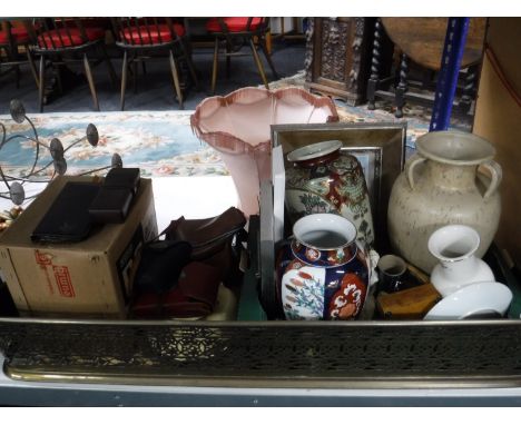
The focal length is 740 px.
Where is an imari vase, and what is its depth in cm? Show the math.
Position in the image: (328, 186)
Opposite edges: (290, 152), (373, 229)
Span in the image = √((373 − 290)² + (229 − 152)²) = 113 px
Real span ≈ 26.7 cm
Depth = focal length × real span / span in the image = 740 × 26.7 / 113 = 174.8 cm
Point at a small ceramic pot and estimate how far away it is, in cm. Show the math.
Position in the image: (325, 270)
Opposite edges: (321, 318), (330, 214)
Span in the image = √((330 − 321)² + (318 − 214)²) = 104 px
Real span ≈ 22.3 cm
Depth = focal length × real span / span in the image = 740 × 22.3 / 104 = 158.7 cm
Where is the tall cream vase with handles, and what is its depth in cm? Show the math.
Position in the image: (444, 194)
Opposite edges: (401, 255), (484, 139)
Span in the image = √((484 − 401)² + (255 − 139)²) = 143 px
Real span ≈ 32.3 cm
Depth = focal length × real span / span in the image = 740 × 32.3 / 143 = 167.1 cm
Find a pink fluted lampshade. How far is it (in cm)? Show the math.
Position in the image: (253, 130)
Opposite edges: (220, 155), (308, 92)
Span in the image = √((308 − 220)² + (155 − 92)²) = 108 px
Real span ≈ 31.2 cm
Depth = focal length × real span / span in the image = 740 × 31.2 / 108 = 213.8 cm
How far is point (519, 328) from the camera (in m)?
1.540
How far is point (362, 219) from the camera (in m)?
1.769
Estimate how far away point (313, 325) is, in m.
1.540
